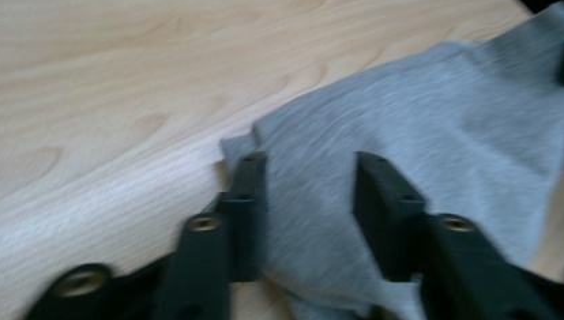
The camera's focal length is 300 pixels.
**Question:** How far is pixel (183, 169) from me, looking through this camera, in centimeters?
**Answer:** Roughly 15.1 centimeters.

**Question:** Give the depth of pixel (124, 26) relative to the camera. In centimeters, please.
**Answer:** Roughly 17.6 centimeters.

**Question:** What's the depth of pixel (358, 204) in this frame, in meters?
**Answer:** The camera is 0.098 meters from pixel (358, 204).

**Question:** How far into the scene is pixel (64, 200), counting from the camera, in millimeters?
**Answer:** 128 millimeters, roughly.

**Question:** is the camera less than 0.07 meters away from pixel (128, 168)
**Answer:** no

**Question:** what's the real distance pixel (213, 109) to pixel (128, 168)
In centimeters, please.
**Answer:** My estimate is 5.5 centimeters.

